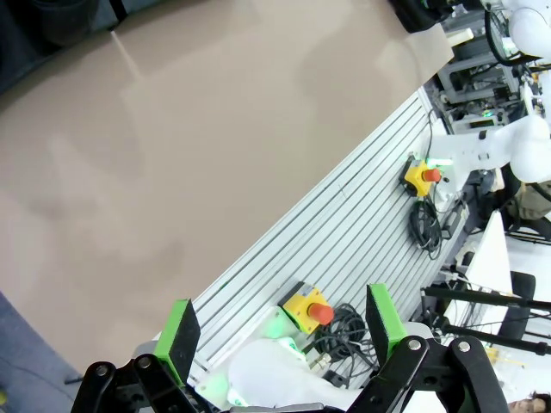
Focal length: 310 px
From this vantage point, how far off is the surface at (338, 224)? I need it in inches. 28.2
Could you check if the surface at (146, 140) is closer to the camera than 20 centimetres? no
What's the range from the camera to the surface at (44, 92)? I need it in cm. 28.0
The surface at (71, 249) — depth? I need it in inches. 12.2
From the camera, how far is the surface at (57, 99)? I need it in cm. 29.0
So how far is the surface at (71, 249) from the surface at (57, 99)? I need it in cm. 18.0
